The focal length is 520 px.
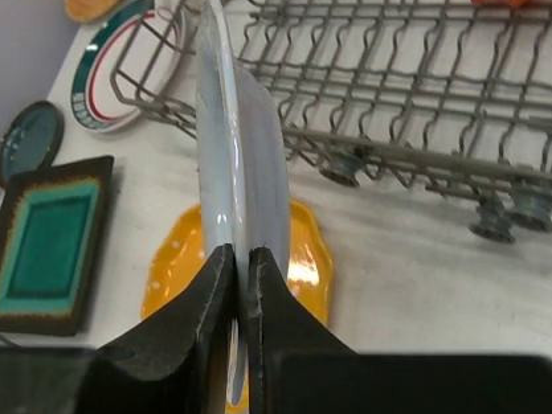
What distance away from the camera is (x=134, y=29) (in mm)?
656

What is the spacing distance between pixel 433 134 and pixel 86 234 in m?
0.384

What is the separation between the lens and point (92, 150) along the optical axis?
659 millimetres

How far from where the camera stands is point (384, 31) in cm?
47.0

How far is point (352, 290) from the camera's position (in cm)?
40.6

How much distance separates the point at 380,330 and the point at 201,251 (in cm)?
18.7

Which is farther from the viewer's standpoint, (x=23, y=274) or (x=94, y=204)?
(x=23, y=274)

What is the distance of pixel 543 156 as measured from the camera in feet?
1.176

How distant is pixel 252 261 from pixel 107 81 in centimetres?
62.3

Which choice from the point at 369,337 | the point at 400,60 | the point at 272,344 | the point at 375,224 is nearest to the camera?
the point at 272,344

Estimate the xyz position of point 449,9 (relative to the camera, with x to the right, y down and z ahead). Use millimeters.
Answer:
(148, -168, 441)

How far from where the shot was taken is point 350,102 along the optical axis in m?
0.462

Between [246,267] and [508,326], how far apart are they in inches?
10.78

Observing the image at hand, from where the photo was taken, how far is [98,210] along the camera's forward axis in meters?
0.579

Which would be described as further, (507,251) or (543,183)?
(507,251)

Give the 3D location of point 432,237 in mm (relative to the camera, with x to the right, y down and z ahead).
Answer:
(116, 23, 386)

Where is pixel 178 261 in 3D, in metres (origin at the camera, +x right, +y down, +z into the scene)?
(-0.094, 0.052, 0.496)

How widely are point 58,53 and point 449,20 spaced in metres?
0.634

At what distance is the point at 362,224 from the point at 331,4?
0.766 feet

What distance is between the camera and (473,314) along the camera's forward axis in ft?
1.160

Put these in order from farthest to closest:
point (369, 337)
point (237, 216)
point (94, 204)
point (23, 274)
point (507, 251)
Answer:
point (23, 274) > point (94, 204) > point (369, 337) > point (507, 251) > point (237, 216)

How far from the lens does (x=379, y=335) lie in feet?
1.256

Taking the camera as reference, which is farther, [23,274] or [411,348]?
[23,274]
